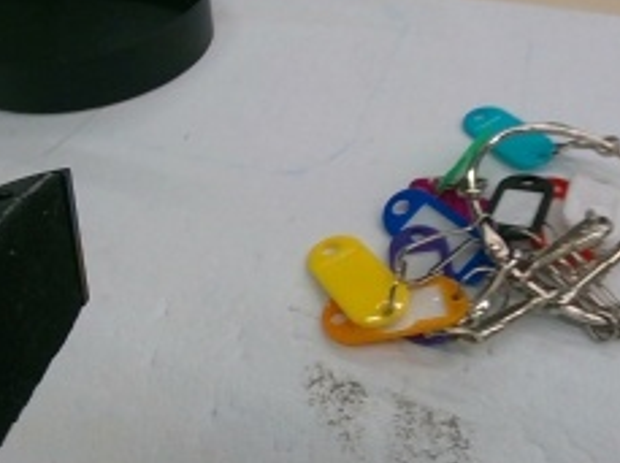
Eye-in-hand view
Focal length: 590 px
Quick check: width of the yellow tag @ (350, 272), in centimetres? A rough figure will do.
2 centimetres.
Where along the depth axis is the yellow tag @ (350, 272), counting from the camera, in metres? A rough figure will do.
0.21 metres.
